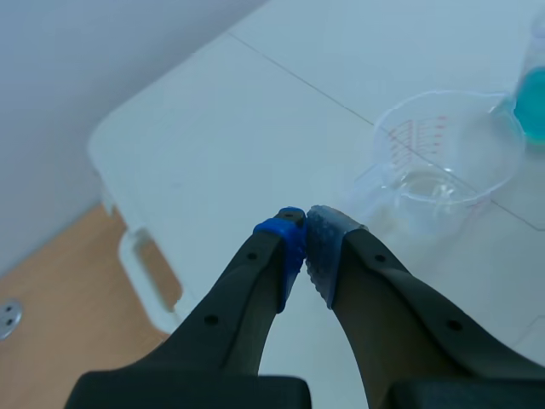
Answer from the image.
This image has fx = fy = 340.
[INFO] the spot at pixel (261, 132) distance to camera: 40 cm
[INFO] viewer distance to the spot at pixel (235, 13): 68 cm
[INFO] sensor-to-spot at pixel (444, 201) distance: 30 cm
[INFO] distance from camera to the spot at pixel (495, 191): 29 cm
[INFO] true distance the spot at pixel (45, 297) to the spot at pixel (235, 13): 68 cm
[INFO] real distance the spot at pixel (490, 145) to the spot at pixel (108, 308): 62 cm
[INFO] lens-to-spot at pixel (490, 145) distance: 31 cm
